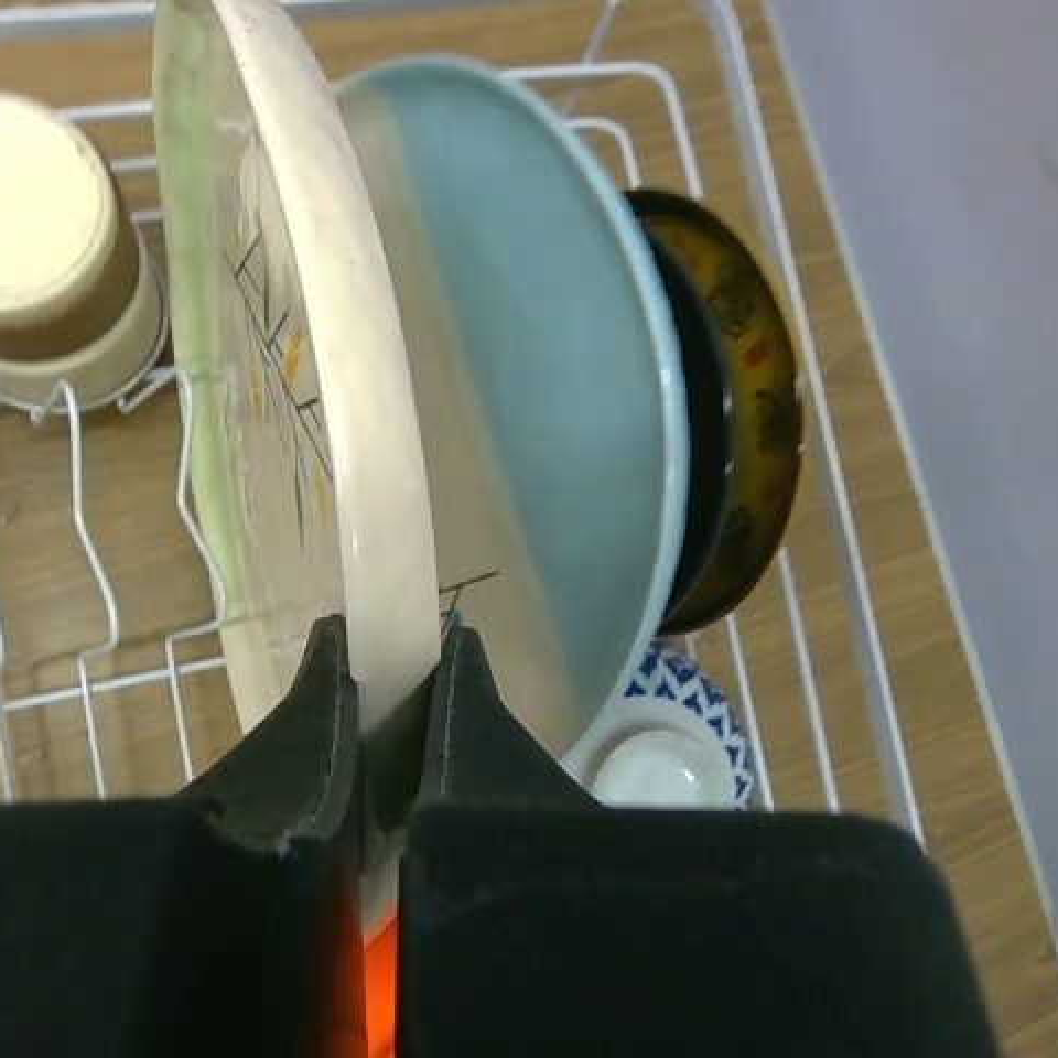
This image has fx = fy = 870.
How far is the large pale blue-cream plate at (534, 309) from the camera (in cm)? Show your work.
True size ≈ 15.6 cm
Edge pixels: (475, 63), (607, 699)
Size in pixels = sqrt((607 - 475)^2 + (699 - 63)^2) = 650 px
Depth = focal length * true size / size in pixels = 870 * 15.6 / 650 = 20.9 cm
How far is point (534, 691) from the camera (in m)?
0.223
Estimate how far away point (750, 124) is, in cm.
27.9
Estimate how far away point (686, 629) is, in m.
0.273
